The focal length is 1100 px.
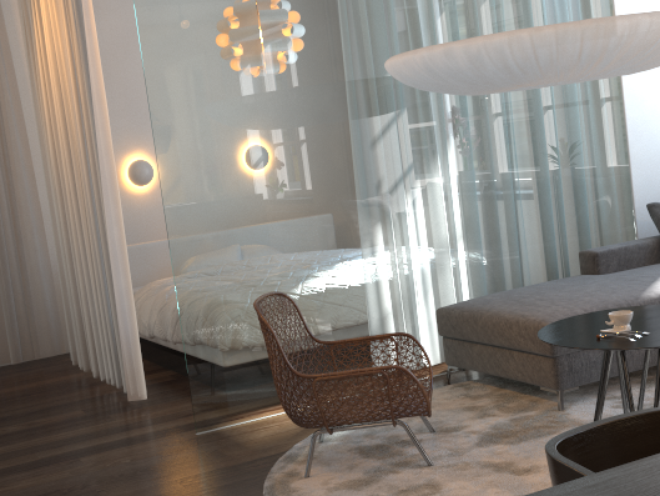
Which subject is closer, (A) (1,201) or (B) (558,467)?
(B) (558,467)

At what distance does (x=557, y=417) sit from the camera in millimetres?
4808

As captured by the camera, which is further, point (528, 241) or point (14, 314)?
point (14, 314)

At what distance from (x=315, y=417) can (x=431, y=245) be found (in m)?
1.83

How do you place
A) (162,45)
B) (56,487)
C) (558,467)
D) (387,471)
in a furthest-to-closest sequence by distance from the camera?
(162,45) → (56,487) → (387,471) → (558,467)

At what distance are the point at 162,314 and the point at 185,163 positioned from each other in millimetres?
1691

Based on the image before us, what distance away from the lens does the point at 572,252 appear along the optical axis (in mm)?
6357

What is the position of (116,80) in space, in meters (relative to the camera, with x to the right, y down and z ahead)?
(-1.64, -1.29, 8.50)

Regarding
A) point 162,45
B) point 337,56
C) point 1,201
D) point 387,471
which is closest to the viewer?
point 387,471

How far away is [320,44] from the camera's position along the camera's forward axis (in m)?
5.61

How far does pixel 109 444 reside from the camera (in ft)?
17.8

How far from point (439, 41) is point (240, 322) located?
1.86 metres

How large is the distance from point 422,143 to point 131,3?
3.58 m

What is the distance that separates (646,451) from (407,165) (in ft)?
11.9

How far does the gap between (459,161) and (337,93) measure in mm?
816

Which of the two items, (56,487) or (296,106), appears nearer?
(56,487)

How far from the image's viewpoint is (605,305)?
507cm

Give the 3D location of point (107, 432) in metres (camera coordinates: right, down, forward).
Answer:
(-1.14, 0.95, 5.66)

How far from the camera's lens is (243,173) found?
17.9ft

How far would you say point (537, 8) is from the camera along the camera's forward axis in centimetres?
620

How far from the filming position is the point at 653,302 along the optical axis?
16.9ft

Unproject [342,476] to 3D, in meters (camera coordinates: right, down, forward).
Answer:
(0.05, 0.91, 4.37)

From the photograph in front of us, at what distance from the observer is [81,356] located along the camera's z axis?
7.22 m
